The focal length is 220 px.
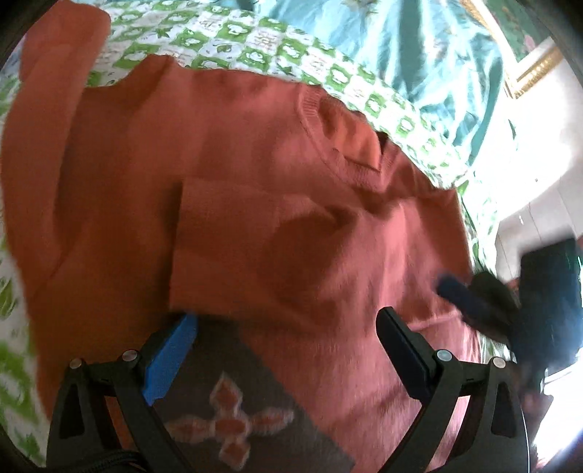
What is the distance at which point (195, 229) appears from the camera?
113 millimetres

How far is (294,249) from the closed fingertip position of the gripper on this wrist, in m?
0.035

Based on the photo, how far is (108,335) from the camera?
0.073 metres

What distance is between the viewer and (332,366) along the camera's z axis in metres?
0.130

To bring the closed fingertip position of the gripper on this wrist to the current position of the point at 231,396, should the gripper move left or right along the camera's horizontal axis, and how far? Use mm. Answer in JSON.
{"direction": "left", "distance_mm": 28}

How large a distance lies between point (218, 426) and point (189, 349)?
45 mm

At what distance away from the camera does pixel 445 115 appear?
334 millimetres

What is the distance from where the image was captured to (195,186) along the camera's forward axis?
0.118 m

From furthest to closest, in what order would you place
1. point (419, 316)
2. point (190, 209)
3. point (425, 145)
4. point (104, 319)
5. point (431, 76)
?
1. point (425, 145)
2. point (431, 76)
3. point (419, 316)
4. point (190, 209)
5. point (104, 319)

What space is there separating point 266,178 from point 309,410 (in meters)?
0.160

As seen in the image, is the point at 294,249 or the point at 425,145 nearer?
the point at 294,249

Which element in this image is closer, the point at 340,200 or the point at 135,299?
the point at 135,299

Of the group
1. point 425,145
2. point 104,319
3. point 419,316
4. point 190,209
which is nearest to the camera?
point 104,319

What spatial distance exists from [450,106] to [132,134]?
53.4cm

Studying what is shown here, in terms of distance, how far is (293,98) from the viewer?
0.193m

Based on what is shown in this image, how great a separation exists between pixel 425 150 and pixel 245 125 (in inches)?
15.14

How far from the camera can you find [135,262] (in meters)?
0.091

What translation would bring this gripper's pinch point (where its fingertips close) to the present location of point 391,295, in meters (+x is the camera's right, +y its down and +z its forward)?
(0.096, 0.014, 0.058)

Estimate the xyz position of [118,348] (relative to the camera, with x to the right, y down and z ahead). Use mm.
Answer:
(-79, 49, 74)

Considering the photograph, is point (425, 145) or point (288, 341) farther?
point (425, 145)

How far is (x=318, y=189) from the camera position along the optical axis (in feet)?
0.613

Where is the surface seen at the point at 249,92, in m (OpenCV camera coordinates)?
(-0.034, -0.138, 0.170)

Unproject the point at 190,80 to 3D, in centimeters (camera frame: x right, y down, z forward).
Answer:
(-8.2, -13.9, 14.0)

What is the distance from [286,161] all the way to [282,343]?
13.7 centimetres

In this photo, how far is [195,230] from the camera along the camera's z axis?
4.45 inches

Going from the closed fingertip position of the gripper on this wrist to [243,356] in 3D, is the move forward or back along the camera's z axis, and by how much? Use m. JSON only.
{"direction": "back", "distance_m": 0.025}

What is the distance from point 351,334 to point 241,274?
8.9 cm
